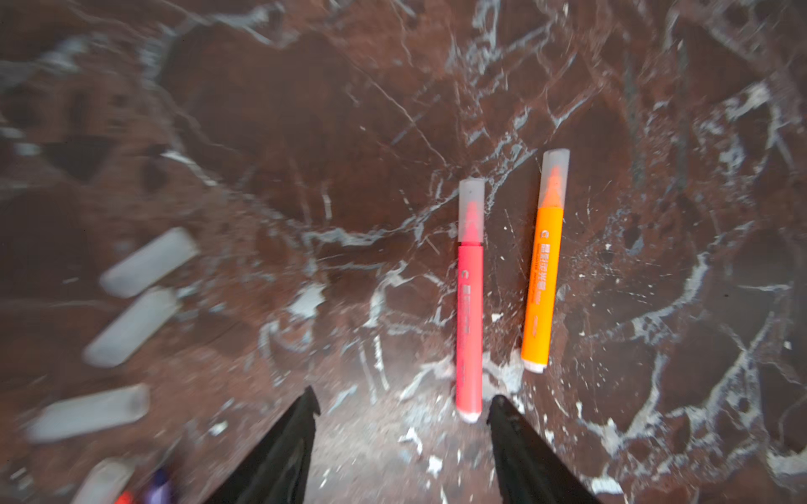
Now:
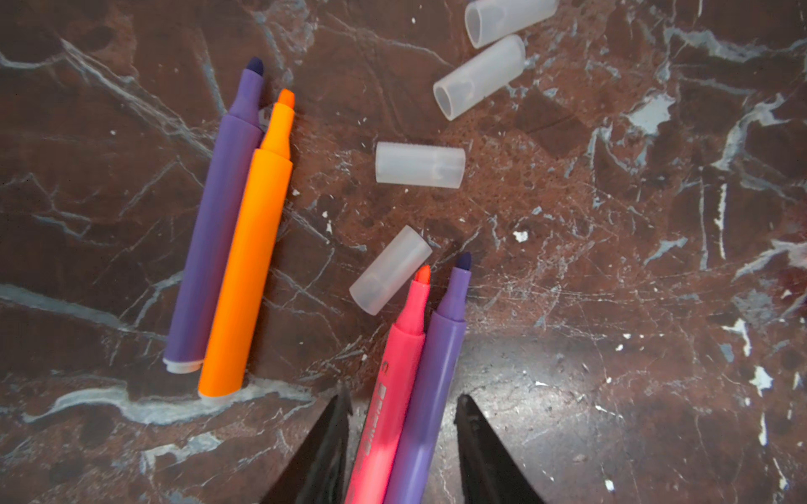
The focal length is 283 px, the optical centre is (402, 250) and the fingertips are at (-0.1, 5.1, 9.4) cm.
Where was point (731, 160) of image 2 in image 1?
[378, 317]
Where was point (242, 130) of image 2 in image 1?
out of view
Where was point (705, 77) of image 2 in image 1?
[344, 263]
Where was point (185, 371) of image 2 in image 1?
out of view
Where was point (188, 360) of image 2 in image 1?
out of view
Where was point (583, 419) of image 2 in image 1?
out of view
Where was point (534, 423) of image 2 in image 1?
out of view
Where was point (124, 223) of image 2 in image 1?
out of view
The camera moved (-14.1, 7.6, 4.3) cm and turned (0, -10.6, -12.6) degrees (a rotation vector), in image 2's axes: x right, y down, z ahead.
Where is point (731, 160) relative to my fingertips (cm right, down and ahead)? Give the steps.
Match in image 1: (378, 317)
Lens distortion: small
Corrected for the turn = (378, 317) rotated by (0, 10.6, 12.6) degrees = (416, 316)
Disparity in x = 416 - 731 = -315 px
Pixels from centre = 416 - 402 = 14 px
Depth = (focal length × move right - pixels from centre × move ahead) / disparity = (283 × (-14.1) - 14 × 4.3) / (-315) = (-3990.3 - 60.2) / (-315) = -4050.5 / (-315) = 12.9 cm
Right of the camera ≈ 15.1 cm
Down from the camera ≈ -3.9 cm
Offset = (right, down, depth) - fingertips = (15.1, -3.9, 12.9) - (-0.1, 5.1, 9.4) = (15.2, -9.0, 3.5) cm
Between the fingers? no
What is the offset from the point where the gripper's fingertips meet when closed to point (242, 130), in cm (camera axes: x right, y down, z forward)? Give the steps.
Match in image 1: out of view, so can't triangulate
Depth by eye ≈ 11.1 cm
Right of the camera ≈ -6.3 cm
Down from the camera ≈ -4.4 cm
Offset = (right, down, depth) - fingertips = (-6.3, -4.4, 11.1) - (-0.1, 5.1, 9.4) = (-6.2, -9.5, 1.7) cm
Between the fingers? no
